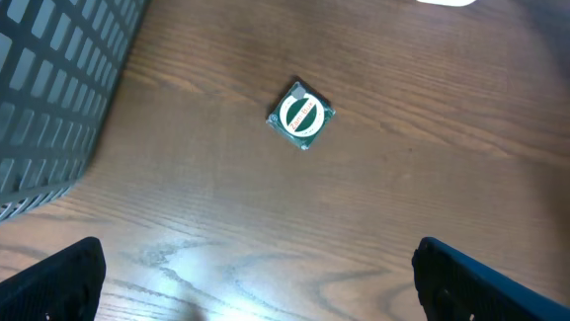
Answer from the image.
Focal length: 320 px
Determine whether the gripper is lined up with the green ointment box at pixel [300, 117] to a tolerance of 5 cm. (Y/N)
Answer: N
Still short of the green ointment box after the jaws advance 69 cm straight ahead? (Y/N)
Answer: N
